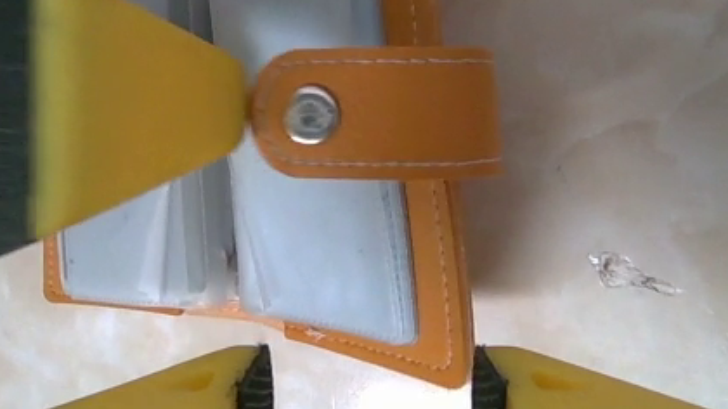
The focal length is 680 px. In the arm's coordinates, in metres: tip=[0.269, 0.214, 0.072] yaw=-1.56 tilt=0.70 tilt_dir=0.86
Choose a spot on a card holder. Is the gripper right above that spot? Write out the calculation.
Card holder: at (416, 97)
Going straight down, the gripper lands at: (472, 317)
Error right in the picture ≈ -0.002 m
Error up in the picture ≈ 0.039 m
Picture right, in the arm's axes = (cos(yaw), sin(yaw)) = (cos(-1.56), sin(-1.56)) = (0.011, -1.000)
Picture up, in the arm's axes = (-sin(yaw), cos(yaw)) = (1.000, 0.011)
Move = error right × picture right + error up × picture up = -0.002 × (0.011, -1.000) + 0.039 × (1.000, 0.011) = (0.039, 0.002) m
Goal = tip + move = (0.269, 0.214) + (0.039, 0.002) = (0.308, 0.216) m
Length of the move = √(0.039² + 0.002²) = 0.039 m
Lined up (within 0.02 m)? 0.039 ≥ 0.02, so no
